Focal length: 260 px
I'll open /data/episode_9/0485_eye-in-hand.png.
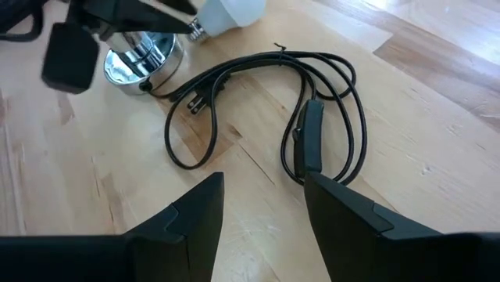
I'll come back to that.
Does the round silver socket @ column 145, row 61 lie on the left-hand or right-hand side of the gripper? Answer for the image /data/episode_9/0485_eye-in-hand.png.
left
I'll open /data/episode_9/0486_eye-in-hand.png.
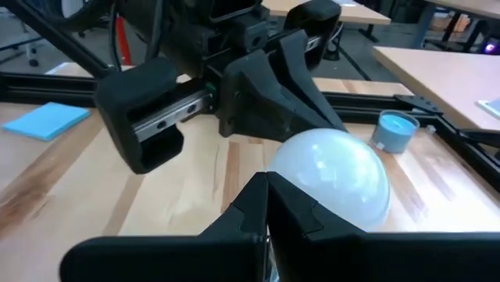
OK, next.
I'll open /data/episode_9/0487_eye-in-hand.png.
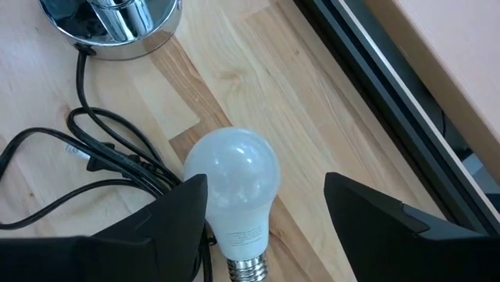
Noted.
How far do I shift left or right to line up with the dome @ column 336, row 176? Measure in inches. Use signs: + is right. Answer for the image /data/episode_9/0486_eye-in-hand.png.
1.2
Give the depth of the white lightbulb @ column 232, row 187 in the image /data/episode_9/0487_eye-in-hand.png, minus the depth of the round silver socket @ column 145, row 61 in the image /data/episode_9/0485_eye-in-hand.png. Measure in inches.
-5.5
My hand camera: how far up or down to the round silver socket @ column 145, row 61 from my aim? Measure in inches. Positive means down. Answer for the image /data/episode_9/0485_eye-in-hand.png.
-1.5
